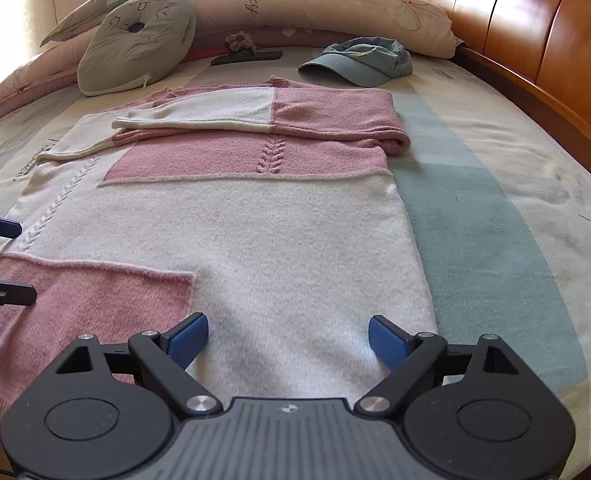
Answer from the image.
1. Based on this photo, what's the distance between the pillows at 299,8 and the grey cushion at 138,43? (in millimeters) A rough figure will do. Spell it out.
Four hundred nine millimetres.
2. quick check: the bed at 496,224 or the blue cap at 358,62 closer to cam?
The bed.
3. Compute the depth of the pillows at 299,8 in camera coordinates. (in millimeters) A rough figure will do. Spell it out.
Five hundred eighty-eight millimetres.
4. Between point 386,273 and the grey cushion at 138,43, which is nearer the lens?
Point 386,273.
